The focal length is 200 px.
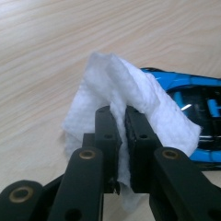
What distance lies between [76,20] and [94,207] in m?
0.162

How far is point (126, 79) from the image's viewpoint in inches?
3.48

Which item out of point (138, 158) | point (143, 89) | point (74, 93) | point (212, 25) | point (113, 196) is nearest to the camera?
point (138, 158)

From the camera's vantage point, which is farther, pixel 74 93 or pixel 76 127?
pixel 74 93

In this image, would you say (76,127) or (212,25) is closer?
(76,127)

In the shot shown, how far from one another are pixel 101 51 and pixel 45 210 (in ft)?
0.437

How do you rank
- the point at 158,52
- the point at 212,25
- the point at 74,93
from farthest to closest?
the point at 212,25
the point at 158,52
the point at 74,93

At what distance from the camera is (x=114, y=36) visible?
6.90 inches

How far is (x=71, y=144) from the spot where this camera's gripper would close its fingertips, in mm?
32

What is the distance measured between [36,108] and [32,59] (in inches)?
1.61

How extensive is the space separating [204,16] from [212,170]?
0.166 metres

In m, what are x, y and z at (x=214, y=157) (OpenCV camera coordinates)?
(0.062, 0.028, 0.123)

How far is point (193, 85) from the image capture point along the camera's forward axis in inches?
5.47

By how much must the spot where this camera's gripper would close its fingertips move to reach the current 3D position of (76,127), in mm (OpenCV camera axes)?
(-20, 1, -13)

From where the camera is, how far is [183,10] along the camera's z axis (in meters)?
0.216

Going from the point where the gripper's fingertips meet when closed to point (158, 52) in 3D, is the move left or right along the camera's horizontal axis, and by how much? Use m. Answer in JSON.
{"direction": "right", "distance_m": 0.039}

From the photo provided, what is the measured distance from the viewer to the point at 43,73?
5.62 inches

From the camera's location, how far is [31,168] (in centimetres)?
11.5

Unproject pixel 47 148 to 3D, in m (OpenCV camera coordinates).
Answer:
(-0.039, 0.024, 0.121)

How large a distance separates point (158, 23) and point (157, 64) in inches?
2.03

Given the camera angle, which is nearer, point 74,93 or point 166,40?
point 74,93

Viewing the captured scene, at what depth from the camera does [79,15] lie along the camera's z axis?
176 mm

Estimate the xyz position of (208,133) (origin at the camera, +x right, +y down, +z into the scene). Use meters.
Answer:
(0.058, 0.014, 0.123)

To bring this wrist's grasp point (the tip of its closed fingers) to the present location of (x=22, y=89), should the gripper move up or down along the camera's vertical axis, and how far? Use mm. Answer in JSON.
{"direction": "up", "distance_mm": 22}

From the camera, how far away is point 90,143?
78 mm

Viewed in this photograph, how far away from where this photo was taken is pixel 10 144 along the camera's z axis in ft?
0.383

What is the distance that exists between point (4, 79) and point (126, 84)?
3.62 inches
